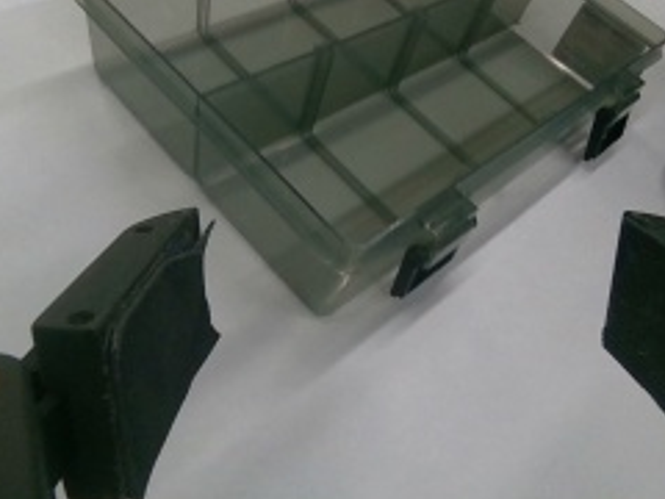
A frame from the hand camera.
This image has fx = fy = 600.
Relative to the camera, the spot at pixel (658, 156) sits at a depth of twenty-seven centimetres.
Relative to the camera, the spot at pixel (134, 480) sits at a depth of seven centimetres.
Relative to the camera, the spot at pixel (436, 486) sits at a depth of seventeen centimetres.
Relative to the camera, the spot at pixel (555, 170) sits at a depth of twenty-five centimetres.
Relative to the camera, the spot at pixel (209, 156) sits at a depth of eighteen centimetres.
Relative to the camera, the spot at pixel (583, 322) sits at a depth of twenty-one centimetres.
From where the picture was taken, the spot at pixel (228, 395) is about seventeen centimetres away.
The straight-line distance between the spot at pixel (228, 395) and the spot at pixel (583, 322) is twelve centimetres.
